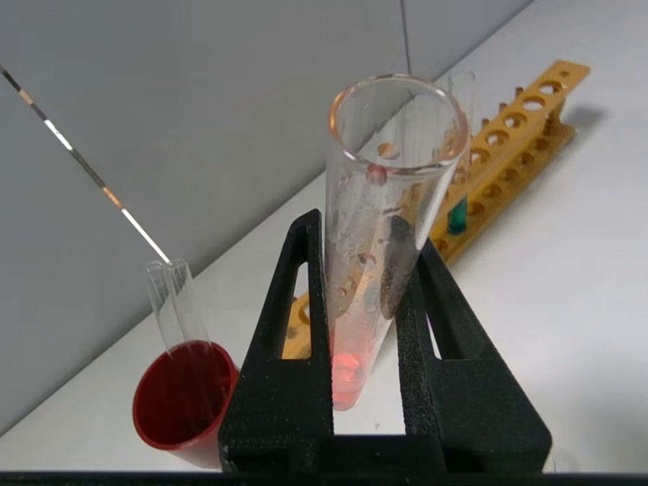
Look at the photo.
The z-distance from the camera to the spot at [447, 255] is 42 cm.
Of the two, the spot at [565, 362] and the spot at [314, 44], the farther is the spot at [314, 44].
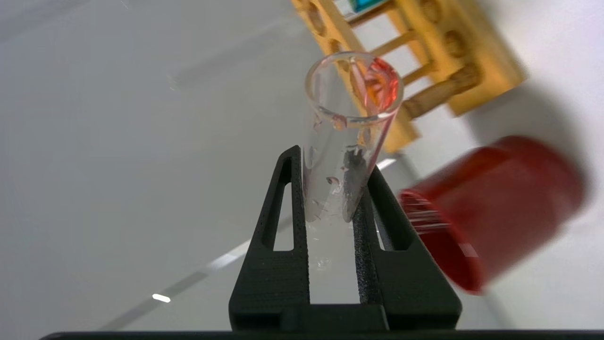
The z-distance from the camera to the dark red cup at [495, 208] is 19 cm.
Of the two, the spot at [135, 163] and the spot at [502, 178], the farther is the spot at [135, 163].
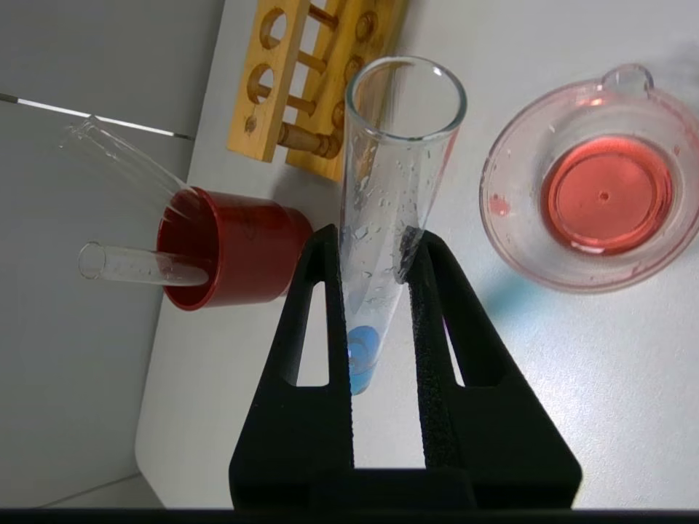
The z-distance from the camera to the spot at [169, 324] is 50 cm.
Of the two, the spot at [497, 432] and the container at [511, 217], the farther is the container at [511, 217].
